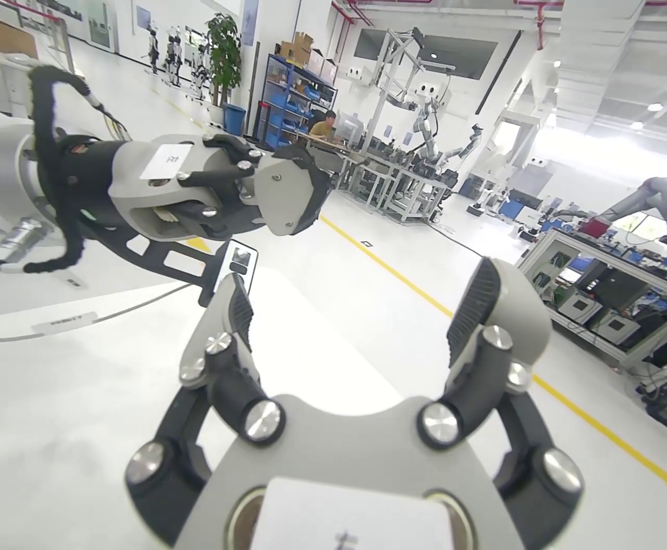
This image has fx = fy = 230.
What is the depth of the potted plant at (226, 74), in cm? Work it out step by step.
Physical span ≈ 54.8 cm
Edges: (211, 74), (240, 74)
Span in the image = 240 - 211 = 29 px
Distance = focal length · physical span / span in the image = 230 · 54.8 / 29 = 434.6 cm
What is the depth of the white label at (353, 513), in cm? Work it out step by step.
Physical span ≈ 3.5 cm
Edges: (260, 513), (447, 513)
Span in the image = 447 - 260 = 187 px
Distance = focal length · physical span / span in the image = 230 · 3.5 / 187 = 4.3 cm
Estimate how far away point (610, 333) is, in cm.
233.8
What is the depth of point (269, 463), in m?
0.052
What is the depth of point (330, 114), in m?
4.129
